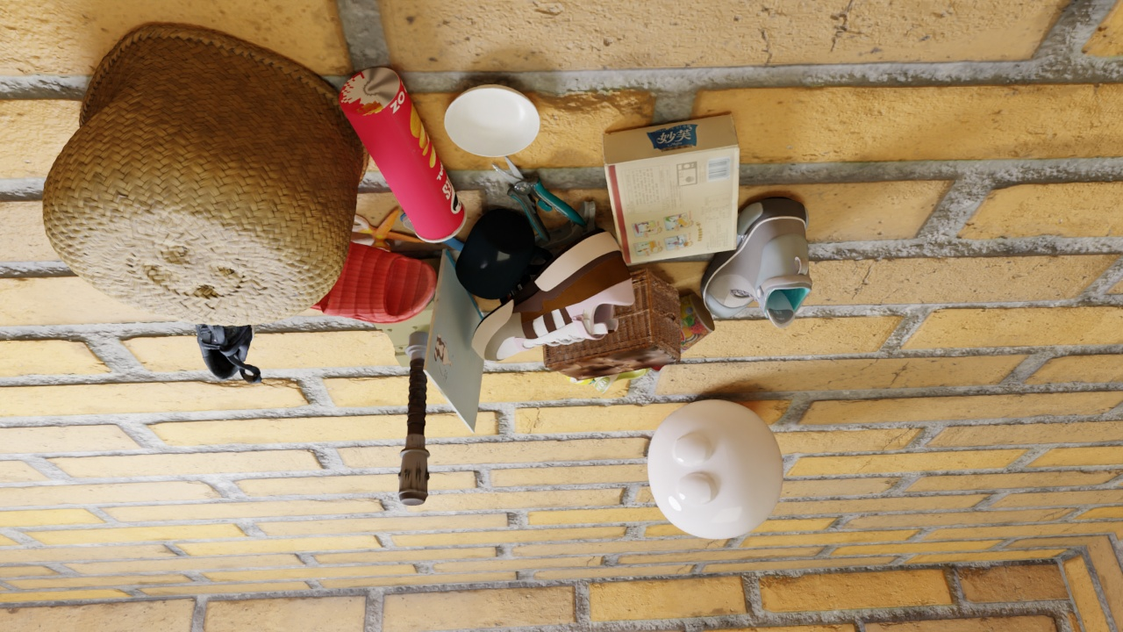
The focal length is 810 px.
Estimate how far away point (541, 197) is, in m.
1.001
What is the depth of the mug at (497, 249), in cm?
106.0
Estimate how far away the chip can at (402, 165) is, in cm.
91.0
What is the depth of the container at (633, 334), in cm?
118.8
